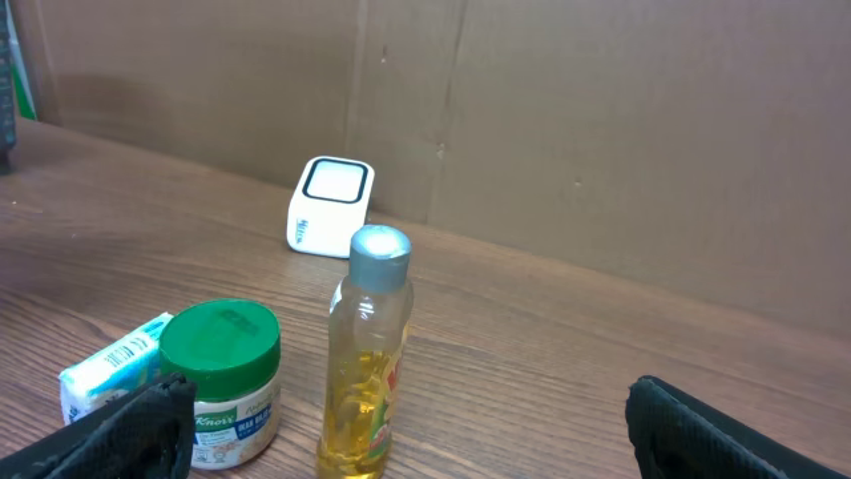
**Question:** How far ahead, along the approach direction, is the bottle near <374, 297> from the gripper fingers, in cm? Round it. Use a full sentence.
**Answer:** For the fingertips to be even with the bottle near <374, 297>, the arm must advance 11 cm.

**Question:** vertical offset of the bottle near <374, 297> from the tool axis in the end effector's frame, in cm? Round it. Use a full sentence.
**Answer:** The up/down move of the end effector in its own frame that lines it up with the bottle near <374, 297> is 5 cm down.

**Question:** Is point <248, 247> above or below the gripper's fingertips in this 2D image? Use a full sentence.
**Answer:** In the 2D image, point <248, 247> is above the gripper's fingertips.

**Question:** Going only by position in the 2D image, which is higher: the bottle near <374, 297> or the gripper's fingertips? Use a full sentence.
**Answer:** The bottle near <374, 297> is higher in the 2D image.

